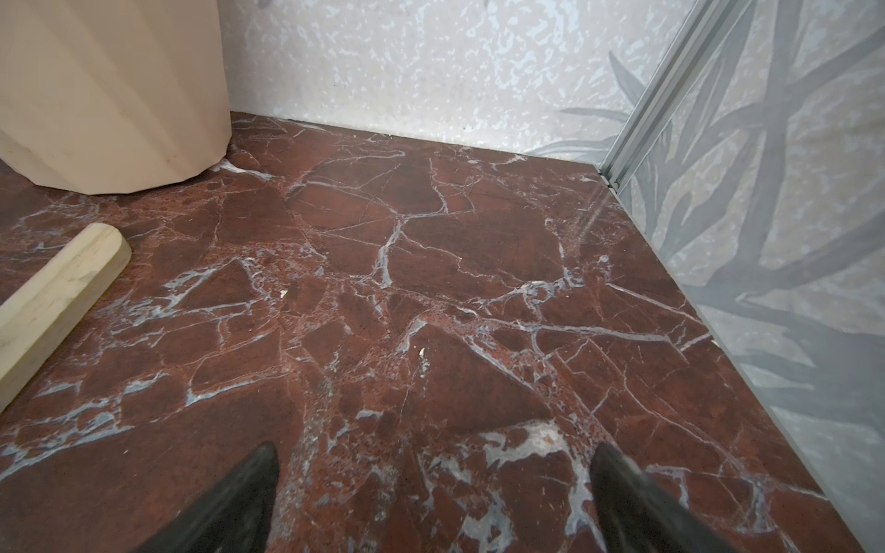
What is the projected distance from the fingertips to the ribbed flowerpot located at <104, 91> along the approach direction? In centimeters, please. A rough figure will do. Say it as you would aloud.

Fifteen centimetres.

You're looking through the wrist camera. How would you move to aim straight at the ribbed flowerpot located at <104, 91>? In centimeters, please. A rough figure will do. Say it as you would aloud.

Left by twenty centimetres / up by ten centimetres.

